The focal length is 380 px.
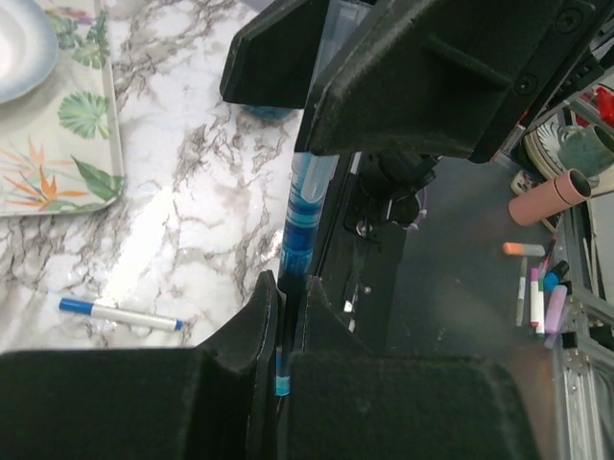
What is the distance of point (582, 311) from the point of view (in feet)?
2.472

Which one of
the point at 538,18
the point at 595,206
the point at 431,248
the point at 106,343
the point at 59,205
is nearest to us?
the point at 538,18

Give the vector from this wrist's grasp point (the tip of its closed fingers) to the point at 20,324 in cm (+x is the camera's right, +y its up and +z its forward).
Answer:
(-27.6, -6.9, 21.4)

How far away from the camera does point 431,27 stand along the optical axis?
0.089m

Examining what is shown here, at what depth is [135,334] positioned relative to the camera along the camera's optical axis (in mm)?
403

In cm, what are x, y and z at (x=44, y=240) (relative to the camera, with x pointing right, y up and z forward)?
(-28.5, -0.6, 40.0)

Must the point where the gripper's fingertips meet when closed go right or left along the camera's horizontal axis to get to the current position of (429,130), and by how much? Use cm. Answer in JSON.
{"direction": "right", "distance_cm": 4.4}

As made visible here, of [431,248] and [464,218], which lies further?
[464,218]

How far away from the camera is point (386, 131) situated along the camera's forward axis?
0.105 metres

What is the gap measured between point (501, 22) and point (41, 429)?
12.8cm

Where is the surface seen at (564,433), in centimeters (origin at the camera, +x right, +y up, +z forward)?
(42.6, -33.2, 62.0)

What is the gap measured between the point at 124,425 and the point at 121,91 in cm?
57.6

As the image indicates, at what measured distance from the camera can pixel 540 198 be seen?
74.0 cm

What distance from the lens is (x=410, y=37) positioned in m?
0.086

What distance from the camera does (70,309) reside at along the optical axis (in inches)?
14.97

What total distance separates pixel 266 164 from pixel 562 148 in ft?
2.359

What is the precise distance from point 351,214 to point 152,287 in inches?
12.28

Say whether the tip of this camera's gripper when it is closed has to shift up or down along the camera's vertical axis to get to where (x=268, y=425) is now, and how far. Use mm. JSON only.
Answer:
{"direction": "down", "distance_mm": 16}

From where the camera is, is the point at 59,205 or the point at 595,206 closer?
the point at 59,205

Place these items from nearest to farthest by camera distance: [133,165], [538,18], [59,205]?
[538,18] → [59,205] → [133,165]

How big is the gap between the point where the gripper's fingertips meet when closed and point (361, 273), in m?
0.427

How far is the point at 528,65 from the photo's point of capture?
4.32 inches

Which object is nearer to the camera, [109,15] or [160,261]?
[160,261]

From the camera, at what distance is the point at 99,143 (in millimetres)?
462

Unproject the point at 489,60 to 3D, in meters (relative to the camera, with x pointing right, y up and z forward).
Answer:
(0.052, 0.050, 0.107)

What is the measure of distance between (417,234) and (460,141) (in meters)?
0.544

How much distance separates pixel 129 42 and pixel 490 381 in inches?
25.78
